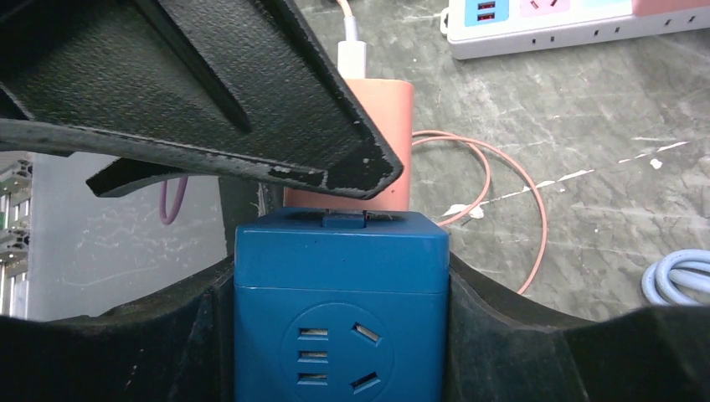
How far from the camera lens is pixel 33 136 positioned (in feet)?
0.219

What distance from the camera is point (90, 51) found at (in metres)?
0.070

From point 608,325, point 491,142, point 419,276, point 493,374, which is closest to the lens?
point 608,325

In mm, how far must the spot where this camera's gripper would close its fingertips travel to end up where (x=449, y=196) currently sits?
177

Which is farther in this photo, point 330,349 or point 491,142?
point 491,142

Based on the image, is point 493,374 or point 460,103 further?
point 460,103

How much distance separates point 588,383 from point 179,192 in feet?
1.498

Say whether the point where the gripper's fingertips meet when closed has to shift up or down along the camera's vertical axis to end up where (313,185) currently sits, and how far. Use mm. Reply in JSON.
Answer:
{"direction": "up", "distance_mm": 22}

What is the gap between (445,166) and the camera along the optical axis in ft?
1.022

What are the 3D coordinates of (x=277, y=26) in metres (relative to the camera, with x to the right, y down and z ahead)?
(-0.018, -0.037, 0.077)

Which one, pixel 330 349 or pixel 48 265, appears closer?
pixel 330 349

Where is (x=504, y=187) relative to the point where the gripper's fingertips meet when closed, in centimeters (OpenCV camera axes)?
(12.0, -2.8, 14.0)

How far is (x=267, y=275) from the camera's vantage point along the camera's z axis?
9.5 centimetres

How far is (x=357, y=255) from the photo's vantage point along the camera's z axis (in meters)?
0.094

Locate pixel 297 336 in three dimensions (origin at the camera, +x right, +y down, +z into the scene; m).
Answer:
(-0.017, 0.036, 0.094)

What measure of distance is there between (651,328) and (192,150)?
0.257ft

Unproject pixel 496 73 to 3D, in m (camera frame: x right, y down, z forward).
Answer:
(0.115, -0.108, 0.309)

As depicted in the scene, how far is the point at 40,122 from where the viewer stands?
65 mm

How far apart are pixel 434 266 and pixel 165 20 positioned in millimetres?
81

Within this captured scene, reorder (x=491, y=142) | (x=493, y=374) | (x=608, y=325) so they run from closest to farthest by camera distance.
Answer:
(x=608, y=325) < (x=493, y=374) < (x=491, y=142)

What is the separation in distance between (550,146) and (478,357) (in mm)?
250

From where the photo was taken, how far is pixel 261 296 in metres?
0.095

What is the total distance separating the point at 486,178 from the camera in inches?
11.61

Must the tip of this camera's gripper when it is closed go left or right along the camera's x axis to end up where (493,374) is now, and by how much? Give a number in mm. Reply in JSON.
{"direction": "right", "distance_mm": 31}

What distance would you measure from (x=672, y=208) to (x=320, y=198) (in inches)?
10.02

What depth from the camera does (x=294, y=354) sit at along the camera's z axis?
9.4 centimetres

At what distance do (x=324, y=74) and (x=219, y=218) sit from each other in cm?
35.6
